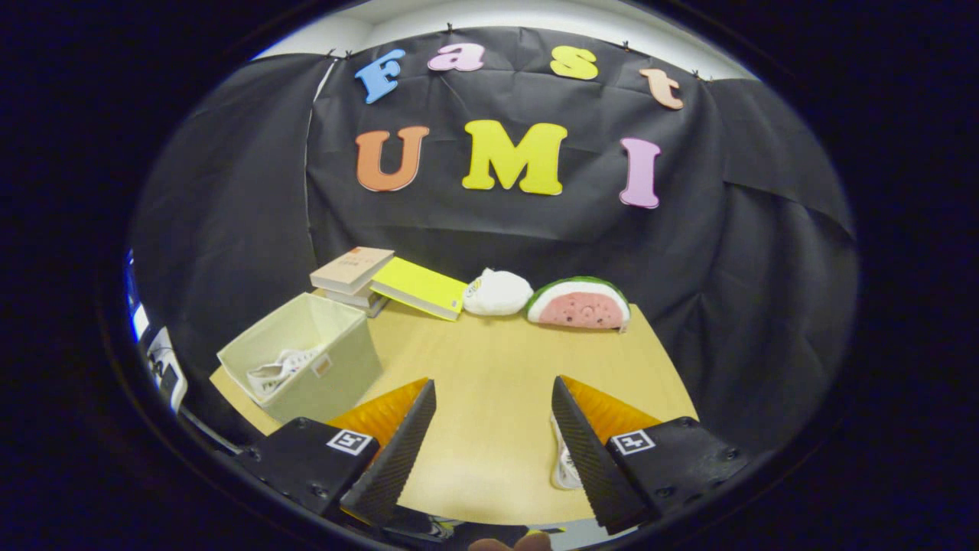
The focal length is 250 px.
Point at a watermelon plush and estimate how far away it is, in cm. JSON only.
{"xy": [580, 304], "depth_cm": 63.7}
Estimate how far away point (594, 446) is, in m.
0.068
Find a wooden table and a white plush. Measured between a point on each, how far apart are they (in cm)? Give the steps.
Wooden table: at (497, 383), depth ≈ 46.4 cm
White plush: at (497, 292), depth ≈ 67.4 cm
Offset in the image plane ≈ 20.2 cm
Depth offset = 67.4 - 46.4 = 21.0 cm
Total distance = √(offset in the image plane² + depth offset²) = √(20.2² + 21.0²) = 29.1 cm
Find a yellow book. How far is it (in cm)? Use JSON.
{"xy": [421, 287], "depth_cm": 68.8}
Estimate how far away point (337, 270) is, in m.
0.653
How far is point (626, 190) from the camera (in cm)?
75.6
